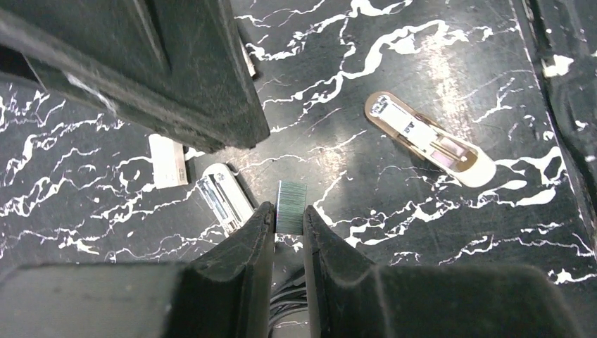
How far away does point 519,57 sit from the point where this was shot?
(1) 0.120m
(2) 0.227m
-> (2)
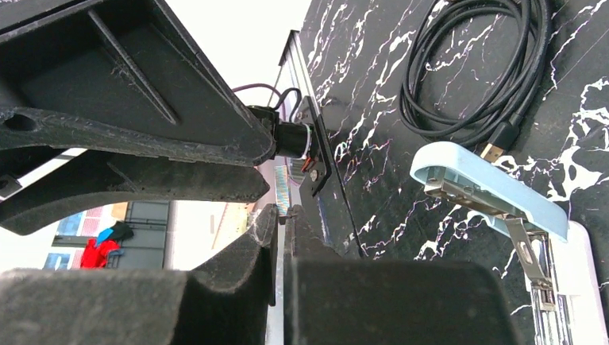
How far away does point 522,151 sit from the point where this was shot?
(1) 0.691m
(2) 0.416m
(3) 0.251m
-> (3)
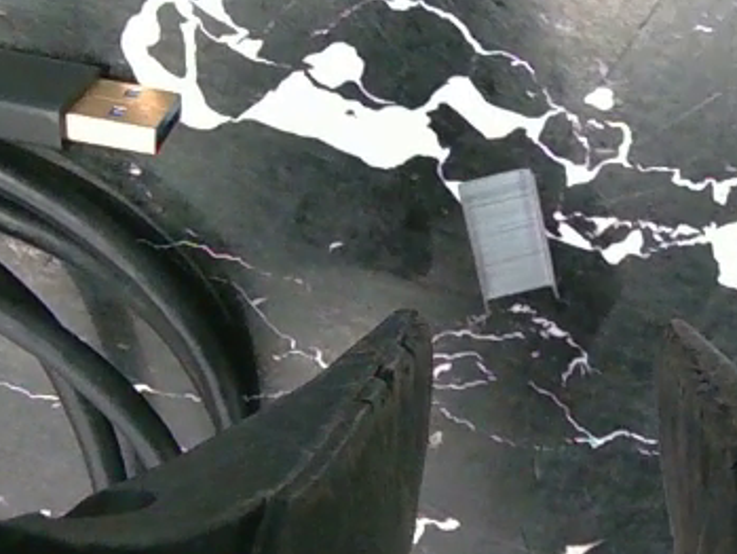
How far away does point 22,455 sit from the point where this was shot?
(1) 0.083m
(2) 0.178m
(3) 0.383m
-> (2)
